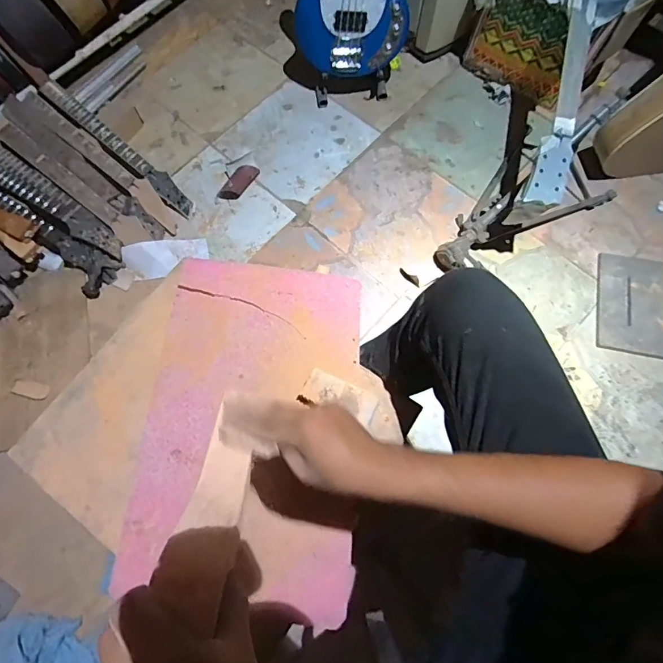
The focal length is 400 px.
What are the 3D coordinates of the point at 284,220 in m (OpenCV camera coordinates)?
(-0.145, -0.334, 1.187)

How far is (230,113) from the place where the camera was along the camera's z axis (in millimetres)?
1304

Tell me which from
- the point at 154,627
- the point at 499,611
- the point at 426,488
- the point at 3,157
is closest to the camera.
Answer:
the point at 154,627

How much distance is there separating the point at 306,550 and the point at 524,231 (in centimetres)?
101.8

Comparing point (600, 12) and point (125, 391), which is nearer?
point (125, 391)

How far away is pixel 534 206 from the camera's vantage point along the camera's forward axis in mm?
950

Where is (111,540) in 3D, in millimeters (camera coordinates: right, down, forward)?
(-338, 315, 602)

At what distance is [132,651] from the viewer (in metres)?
0.23

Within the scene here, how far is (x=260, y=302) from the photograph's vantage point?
0.70 metres

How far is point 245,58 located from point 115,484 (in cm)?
140.2

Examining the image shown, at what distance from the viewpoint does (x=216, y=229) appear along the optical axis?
1188mm

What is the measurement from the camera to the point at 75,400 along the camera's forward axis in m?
0.65

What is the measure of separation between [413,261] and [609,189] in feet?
1.87

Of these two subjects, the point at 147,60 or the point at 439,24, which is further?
the point at 147,60

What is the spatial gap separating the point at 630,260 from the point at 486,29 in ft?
2.54

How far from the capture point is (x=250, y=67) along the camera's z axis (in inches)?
53.12

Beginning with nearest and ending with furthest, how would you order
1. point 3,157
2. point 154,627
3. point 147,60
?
point 154,627 < point 3,157 < point 147,60

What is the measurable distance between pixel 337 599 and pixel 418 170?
1.11m

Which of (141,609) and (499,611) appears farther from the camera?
(499,611)

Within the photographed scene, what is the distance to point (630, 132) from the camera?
1.06 m

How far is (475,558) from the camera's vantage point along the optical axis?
47.4 centimetres

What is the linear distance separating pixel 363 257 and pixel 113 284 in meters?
0.73

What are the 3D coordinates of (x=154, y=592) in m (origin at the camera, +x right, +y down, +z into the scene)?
(-0.109, 0.158, 0.244)
